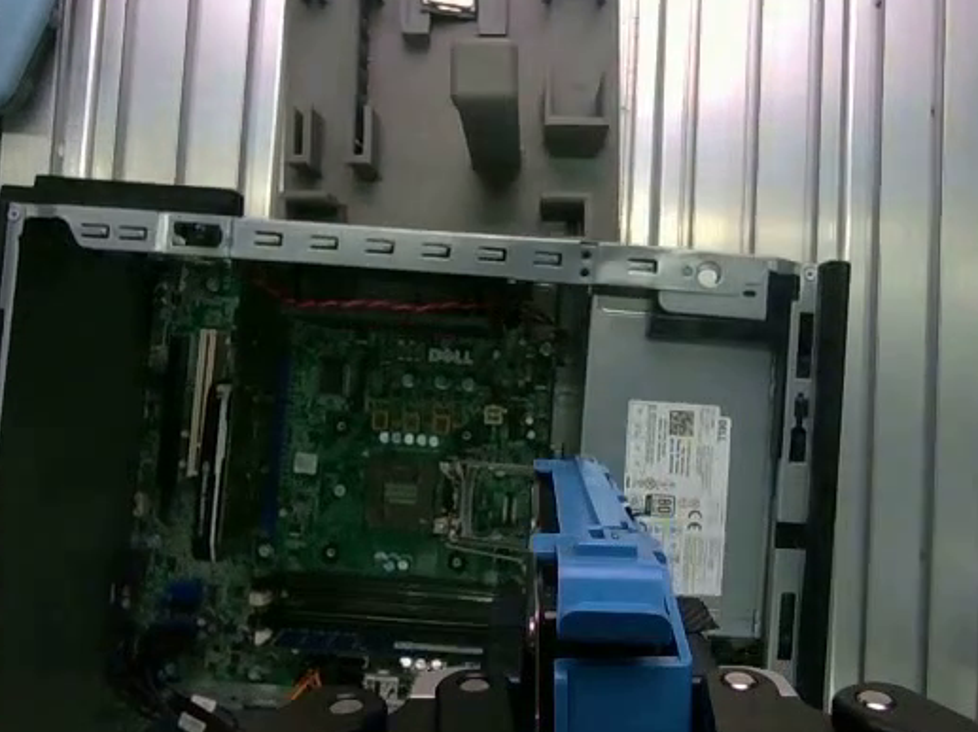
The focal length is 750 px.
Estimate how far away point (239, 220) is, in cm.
29.4
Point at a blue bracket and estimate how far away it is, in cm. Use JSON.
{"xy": [621, 668], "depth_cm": 11.6}
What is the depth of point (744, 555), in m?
0.305
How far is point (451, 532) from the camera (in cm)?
44.0
